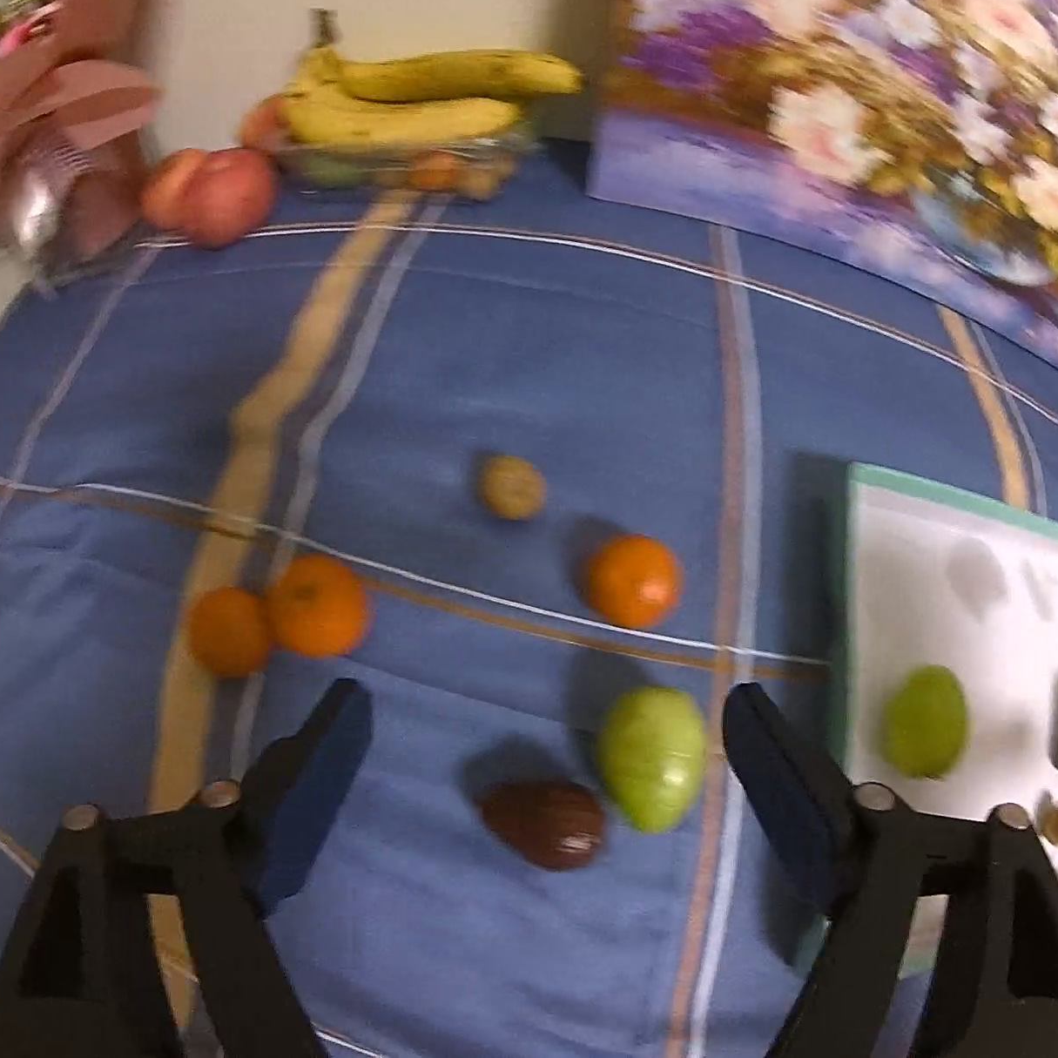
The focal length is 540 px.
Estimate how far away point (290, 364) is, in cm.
25.1
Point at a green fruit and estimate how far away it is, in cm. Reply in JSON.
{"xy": [653, 758], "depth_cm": 16.3}
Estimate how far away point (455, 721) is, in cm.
19.4
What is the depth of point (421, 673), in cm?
20.0
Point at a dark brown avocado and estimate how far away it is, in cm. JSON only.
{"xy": [542, 823], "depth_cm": 15.9}
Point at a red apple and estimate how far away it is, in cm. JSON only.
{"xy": [211, 192], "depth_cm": 25.5}
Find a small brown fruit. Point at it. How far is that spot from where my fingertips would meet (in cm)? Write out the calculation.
Where the fingertips would meet: pixel (539, 677), depth ~ 13.1 cm
Small brown fruit: pixel (510, 487), depth ~ 21.2 cm
Ahead = object depth - fingertip depth = 21.2 - 13.1 = 8.1 cm
Right of the fingertips ~ -1.2 cm
Down from the fingertips ~ -5.5 cm
Distance = sqrt(ahead**2 + right**2 + down**2) = sqrt(8.1**2 + (-1.2)**2 + (-5.5)**2) = 9.9 cm
